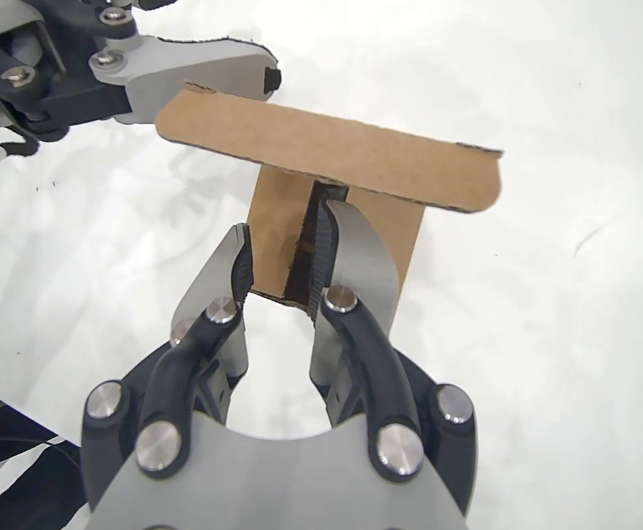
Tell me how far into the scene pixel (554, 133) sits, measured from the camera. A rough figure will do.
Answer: 205 millimeters.
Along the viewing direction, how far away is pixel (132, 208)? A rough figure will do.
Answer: 262 millimeters.
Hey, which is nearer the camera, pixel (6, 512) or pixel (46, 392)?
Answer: Pixel (46, 392).
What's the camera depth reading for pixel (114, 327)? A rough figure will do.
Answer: 282 millimeters.
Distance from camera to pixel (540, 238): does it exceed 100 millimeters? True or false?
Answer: True.
